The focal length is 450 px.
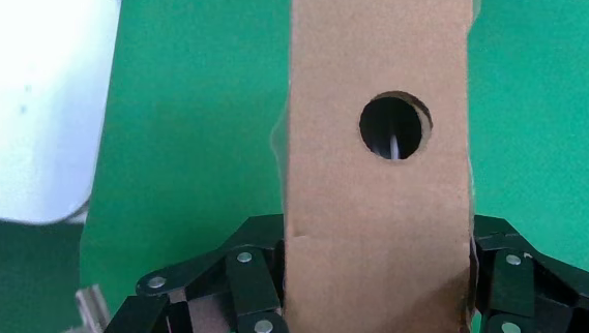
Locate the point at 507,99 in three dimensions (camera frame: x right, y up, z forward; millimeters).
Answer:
(188, 59, 381)

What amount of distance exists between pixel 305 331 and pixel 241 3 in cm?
35.2

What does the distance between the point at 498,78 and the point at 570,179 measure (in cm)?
10.9

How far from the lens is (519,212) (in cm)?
36.6

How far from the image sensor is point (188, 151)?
0.406 m

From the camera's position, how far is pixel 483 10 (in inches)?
15.56

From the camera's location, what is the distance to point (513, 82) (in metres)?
0.383

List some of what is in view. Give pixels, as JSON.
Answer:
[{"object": "box", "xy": [379, 195]}]

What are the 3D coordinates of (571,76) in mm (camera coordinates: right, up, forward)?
(247, 82, 378)

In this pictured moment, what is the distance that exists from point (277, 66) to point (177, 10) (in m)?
0.107

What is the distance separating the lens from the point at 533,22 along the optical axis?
39.0 cm

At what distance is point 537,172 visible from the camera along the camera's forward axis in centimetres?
37.0

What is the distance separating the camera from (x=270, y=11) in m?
0.409

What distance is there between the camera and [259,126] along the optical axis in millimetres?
396

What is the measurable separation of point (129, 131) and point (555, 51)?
1.269ft
